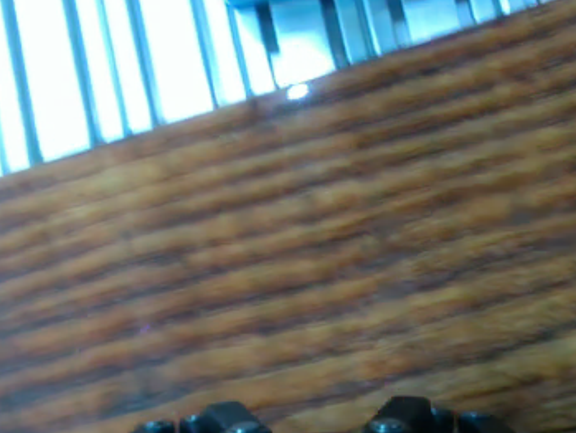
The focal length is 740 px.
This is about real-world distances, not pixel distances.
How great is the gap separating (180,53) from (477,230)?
212mm

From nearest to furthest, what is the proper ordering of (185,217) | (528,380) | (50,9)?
(528,380)
(185,217)
(50,9)

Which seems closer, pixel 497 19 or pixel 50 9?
pixel 497 19

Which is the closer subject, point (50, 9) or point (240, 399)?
point (240, 399)

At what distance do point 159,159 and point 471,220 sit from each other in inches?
7.56

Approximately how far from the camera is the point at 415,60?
445 millimetres

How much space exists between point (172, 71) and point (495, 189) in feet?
0.691

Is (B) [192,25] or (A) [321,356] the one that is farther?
(B) [192,25]

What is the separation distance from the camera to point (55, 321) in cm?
46.0

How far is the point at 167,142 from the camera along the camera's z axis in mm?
462

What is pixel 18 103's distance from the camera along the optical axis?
1.576 feet

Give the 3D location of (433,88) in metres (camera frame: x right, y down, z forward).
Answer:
(0.087, -0.077, 0.442)

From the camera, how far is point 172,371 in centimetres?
44.7

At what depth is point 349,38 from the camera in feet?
1.489

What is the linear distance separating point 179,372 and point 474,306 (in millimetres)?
177

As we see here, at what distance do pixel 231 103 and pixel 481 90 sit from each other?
0.151 metres

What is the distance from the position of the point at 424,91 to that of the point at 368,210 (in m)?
0.079

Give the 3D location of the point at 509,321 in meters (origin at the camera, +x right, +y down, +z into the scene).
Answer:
(0.126, 0.060, 0.421)

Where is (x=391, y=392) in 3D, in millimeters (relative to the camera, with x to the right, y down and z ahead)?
(60, 101, 427)

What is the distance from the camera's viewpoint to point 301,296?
440 millimetres

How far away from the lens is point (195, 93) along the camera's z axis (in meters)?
0.464

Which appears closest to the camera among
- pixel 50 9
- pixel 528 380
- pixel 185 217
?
pixel 528 380

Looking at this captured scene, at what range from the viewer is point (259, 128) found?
455 millimetres
